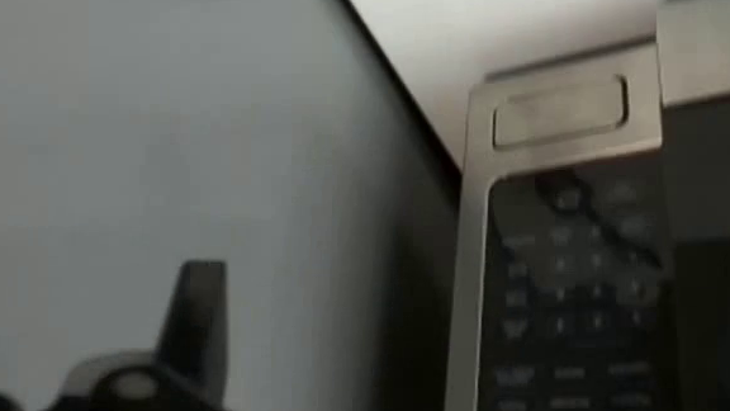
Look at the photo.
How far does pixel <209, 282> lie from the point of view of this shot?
0.147m

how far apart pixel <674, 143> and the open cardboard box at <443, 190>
Not in this picture

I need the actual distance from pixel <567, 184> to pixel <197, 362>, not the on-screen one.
0.341m

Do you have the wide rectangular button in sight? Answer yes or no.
Yes

